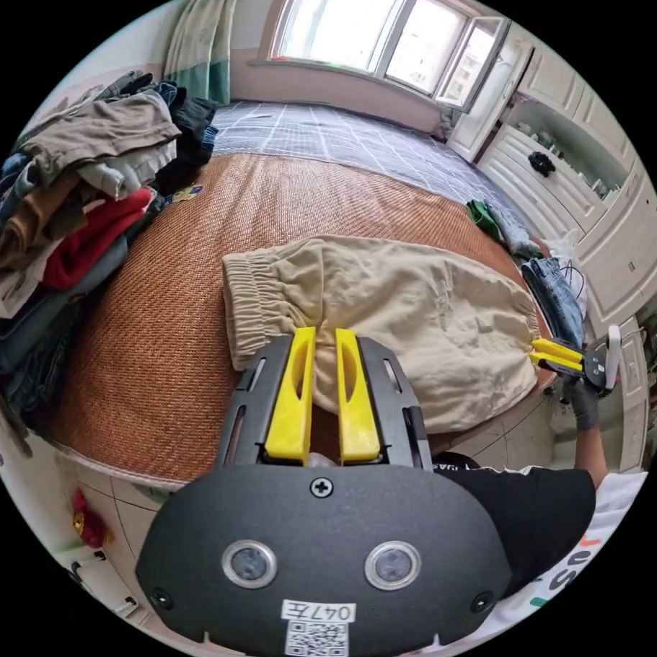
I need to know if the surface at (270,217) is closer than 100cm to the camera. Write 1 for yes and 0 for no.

1

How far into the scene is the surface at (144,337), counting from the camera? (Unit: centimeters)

Around 31.3cm.

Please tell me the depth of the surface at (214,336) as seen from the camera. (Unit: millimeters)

I'd say 363mm.

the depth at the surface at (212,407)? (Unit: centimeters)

It's roughly 31.1cm from the lens.

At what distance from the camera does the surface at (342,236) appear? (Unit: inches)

Depth: 19.0in.

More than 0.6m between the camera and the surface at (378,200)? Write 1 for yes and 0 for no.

1

